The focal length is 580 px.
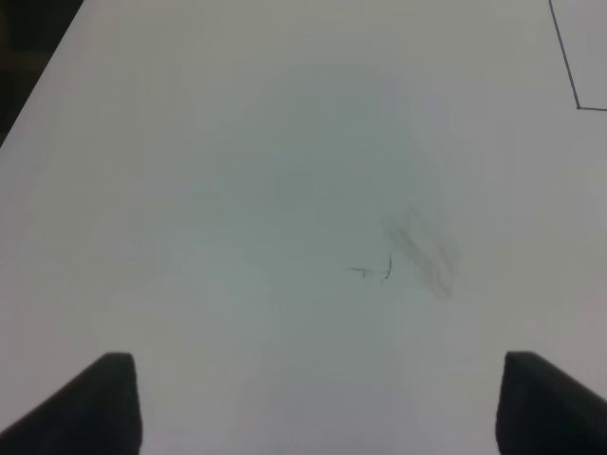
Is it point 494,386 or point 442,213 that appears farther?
point 442,213

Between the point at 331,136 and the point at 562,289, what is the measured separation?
0.202 meters

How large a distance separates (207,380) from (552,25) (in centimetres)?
44.0

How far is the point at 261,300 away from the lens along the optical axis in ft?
1.250

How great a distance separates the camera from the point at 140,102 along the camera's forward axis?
0.484m

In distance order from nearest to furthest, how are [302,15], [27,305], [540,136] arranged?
1. [27,305]
2. [540,136]
3. [302,15]

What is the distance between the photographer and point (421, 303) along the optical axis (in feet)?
1.244

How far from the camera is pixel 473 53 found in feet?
1.688

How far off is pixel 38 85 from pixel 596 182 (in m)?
0.456

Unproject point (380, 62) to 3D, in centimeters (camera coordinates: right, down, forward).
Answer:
(6.9, -14.3, 51.0)

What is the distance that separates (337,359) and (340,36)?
0.309 m

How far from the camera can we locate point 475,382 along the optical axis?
0.349 meters

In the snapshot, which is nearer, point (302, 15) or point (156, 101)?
point (156, 101)

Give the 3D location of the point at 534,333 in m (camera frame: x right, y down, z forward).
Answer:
(0.146, 0.069, 0.367)

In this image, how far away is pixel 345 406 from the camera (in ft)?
1.123

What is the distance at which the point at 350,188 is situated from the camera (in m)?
0.432

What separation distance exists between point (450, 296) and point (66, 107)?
1.120 ft

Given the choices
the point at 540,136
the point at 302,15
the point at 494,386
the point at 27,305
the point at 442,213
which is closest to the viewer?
the point at 494,386

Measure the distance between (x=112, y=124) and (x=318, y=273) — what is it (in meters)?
0.215

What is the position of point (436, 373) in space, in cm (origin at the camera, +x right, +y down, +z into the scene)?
(8.2, 9.1, 35.3)

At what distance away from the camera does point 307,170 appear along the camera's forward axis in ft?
1.452

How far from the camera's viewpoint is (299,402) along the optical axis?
343 millimetres

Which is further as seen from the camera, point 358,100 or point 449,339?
point 358,100
